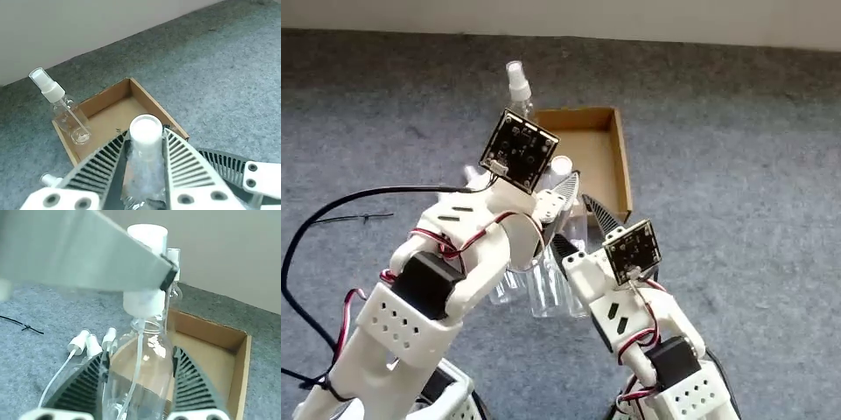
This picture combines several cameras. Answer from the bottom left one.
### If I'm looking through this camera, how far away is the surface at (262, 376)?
28.4 cm.

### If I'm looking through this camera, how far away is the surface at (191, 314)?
32.6 cm.

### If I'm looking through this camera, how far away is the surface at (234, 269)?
41.9 cm.

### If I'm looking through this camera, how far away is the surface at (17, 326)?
33.5 cm.

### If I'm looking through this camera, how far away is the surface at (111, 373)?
12.0 cm.

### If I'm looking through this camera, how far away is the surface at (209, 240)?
41.8 cm.

